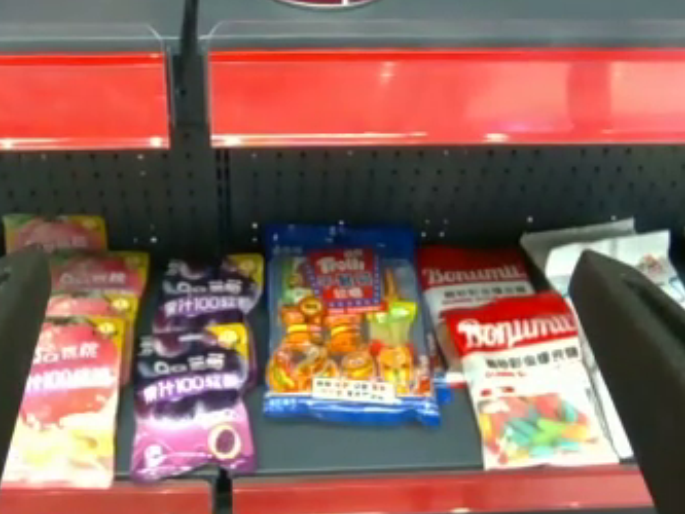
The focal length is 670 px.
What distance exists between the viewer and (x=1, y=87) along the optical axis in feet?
0.876

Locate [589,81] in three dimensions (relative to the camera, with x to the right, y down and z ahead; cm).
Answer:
(10.2, -7.3, 29.8)

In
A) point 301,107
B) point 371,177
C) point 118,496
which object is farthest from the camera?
point 371,177

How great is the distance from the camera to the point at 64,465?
558 mm

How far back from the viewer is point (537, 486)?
2.026ft

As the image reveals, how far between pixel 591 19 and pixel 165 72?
18.1 centimetres

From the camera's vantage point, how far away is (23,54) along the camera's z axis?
265 mm

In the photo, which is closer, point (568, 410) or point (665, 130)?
point (665, 130)

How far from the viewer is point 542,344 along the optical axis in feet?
2.153

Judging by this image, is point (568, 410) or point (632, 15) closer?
point (632, 15)

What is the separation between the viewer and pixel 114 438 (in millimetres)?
577

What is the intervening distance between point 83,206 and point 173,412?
0.265 m

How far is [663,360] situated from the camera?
0.344ft

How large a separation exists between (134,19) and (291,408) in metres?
0.401

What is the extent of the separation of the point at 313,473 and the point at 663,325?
0.511 metres

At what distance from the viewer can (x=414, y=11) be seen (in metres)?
0.301

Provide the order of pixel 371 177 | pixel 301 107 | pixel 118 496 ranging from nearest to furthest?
pixel 301 107 < pixel 118 496 < pixel 371 177

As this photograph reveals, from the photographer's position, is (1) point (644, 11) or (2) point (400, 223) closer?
(1) point (644, 11)

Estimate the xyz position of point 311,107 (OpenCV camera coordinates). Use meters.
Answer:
(-0.014, -0.062, 0.286)

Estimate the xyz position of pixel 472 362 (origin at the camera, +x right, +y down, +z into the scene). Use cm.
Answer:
(12.2, 10.3, 64.8)

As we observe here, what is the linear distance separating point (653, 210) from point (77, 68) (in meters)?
0.728

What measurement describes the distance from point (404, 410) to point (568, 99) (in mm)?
375

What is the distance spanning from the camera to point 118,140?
281 mm
